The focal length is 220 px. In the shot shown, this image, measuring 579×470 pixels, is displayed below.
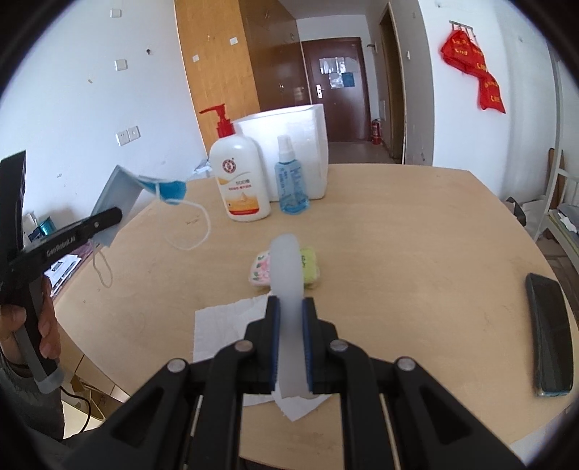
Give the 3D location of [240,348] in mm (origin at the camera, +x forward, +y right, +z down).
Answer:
(75, -19, 38)

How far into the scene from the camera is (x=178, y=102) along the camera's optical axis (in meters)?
1.31

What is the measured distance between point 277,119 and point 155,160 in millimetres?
1344

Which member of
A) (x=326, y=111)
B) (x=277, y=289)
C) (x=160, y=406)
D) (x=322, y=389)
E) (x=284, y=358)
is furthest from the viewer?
(x=326, y=111)

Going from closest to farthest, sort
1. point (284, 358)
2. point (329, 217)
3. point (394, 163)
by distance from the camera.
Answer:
point (284, 358) < point (329, 217) < point (394, 163)

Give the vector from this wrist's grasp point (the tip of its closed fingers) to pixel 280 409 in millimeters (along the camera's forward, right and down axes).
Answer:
(9, -9, 90)

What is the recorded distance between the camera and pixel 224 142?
0.29m

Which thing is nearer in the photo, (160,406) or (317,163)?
(160,406)

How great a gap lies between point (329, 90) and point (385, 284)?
159.01 inches

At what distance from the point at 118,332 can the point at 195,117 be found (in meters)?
1.89

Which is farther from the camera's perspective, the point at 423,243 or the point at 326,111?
the point at 326,111

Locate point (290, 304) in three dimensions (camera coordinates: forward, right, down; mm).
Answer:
(121, 0, 33)

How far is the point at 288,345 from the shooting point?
4.29 inches

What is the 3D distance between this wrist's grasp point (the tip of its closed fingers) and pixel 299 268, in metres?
0.02

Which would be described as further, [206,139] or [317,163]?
[206,139]

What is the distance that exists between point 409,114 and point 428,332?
219.1 centimetres

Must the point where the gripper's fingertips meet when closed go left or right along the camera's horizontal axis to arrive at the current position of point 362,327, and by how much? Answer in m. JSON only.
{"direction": "right", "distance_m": 0.065}

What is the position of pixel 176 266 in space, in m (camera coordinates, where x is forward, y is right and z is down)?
(0.306, -0.173, 0.032)

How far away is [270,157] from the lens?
0.35 meters

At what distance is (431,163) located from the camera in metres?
1.31

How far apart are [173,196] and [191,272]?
0.466ft

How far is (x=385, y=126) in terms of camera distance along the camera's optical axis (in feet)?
9.22

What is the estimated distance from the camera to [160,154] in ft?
4.15

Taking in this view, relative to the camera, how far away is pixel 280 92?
6.139ft

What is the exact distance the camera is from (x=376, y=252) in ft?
0.86

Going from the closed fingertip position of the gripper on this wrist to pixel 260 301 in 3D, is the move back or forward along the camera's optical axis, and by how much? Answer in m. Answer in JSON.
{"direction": "forward", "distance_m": 0.098}

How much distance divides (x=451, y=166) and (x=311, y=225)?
1.59 meters
